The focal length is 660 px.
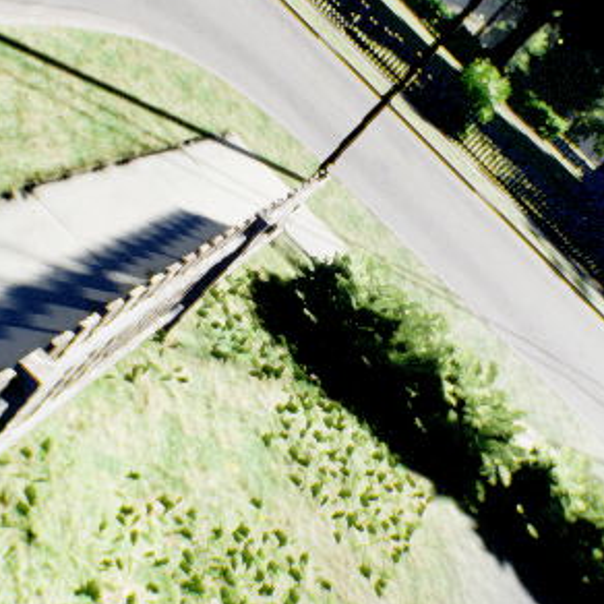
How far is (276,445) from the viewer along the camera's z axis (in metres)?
5.28

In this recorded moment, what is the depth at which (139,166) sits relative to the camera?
6577 millimetres

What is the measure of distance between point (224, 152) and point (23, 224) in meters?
3.78

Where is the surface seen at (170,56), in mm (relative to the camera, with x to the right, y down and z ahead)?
(-1850, -3479, 9193)

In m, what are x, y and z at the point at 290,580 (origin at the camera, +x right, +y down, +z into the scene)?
(-0.07, 1.83, 4.51)

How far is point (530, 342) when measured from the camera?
12257mm

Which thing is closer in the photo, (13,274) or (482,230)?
(13,274)

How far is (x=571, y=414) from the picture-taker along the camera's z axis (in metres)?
10.6

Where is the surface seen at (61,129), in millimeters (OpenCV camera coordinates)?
(-2211, -1601, 6042)

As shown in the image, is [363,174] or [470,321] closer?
[470,321]

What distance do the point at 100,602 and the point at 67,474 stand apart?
2.40 ft

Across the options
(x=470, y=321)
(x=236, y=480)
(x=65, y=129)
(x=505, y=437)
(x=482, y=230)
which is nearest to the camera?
(x=236, y=480)

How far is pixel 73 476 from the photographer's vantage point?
12.8 feet

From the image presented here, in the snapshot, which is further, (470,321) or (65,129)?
(470,321)

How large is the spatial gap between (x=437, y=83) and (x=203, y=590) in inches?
795

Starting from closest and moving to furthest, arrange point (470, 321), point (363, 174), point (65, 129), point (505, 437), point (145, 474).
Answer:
point (145, 474) < point (65, 129) < point (505, 437) < point (470, 321) < point (363, 174)

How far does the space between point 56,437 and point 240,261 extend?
2.70 metres

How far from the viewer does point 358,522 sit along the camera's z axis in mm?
5393

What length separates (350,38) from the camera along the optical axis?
852 inches

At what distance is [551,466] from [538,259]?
1256cm

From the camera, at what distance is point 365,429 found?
6.36 m

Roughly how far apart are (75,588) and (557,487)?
496 cm

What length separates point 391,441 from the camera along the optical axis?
6.56 meters
